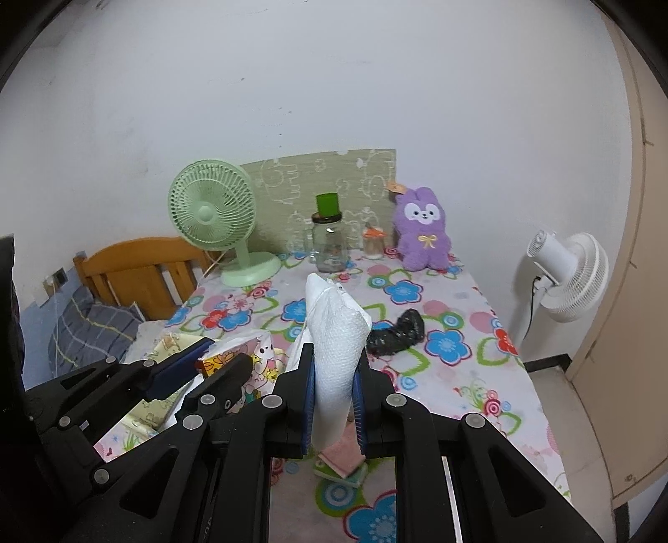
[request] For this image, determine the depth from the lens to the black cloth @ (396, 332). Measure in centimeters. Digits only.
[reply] 38.1
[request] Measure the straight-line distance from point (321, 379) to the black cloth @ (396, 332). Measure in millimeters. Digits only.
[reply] 306
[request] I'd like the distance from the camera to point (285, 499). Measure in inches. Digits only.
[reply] 8.0
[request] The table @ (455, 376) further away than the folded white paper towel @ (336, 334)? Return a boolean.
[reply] true
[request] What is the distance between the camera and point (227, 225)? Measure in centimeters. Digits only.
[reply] 49.8
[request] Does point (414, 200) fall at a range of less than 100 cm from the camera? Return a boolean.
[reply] true
